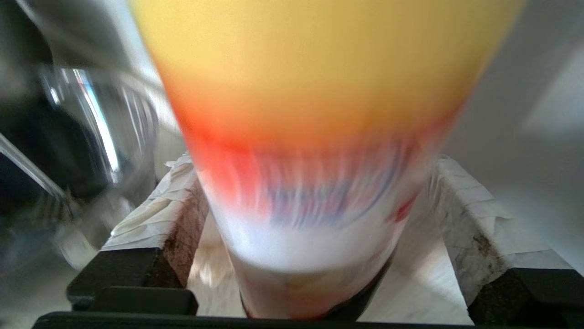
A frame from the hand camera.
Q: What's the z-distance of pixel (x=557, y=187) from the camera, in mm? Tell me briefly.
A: Looks like 134mm.
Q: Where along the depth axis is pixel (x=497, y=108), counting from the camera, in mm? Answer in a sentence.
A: It's about 129mm away.
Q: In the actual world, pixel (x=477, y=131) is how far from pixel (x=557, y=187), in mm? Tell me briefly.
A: approx 42mm
